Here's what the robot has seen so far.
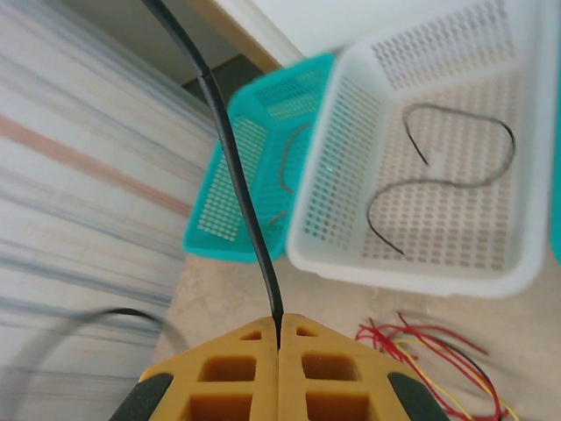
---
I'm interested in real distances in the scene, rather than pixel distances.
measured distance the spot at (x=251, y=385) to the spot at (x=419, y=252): 40.2 centimeters.
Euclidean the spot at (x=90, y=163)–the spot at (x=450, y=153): 68.3 centimeters.
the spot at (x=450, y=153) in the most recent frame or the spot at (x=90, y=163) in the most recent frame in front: The spot at (x=450, y=153) in the most recent frame.
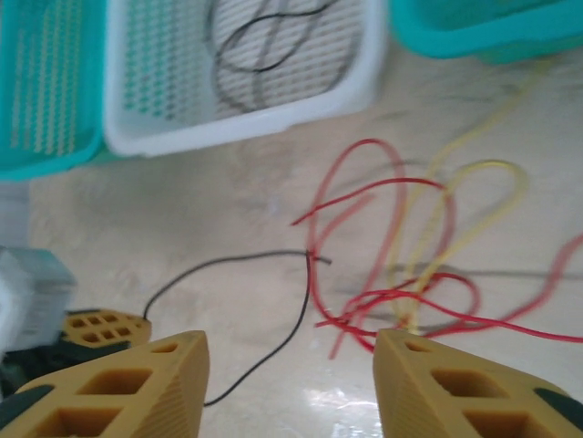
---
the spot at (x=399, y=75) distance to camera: 29.5 centimeters.
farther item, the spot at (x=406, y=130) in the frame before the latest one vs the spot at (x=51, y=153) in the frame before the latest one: The spot at (x=51, y=153) in the frame before the latest one.
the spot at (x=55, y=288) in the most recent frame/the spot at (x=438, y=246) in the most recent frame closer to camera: The spot at (x=55, y=288) in the most recent frame.
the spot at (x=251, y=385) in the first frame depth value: 6.1 centimeters.
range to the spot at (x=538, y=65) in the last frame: 24.3 centimeters.
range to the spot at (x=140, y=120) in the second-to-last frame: 80.1 centimeters.
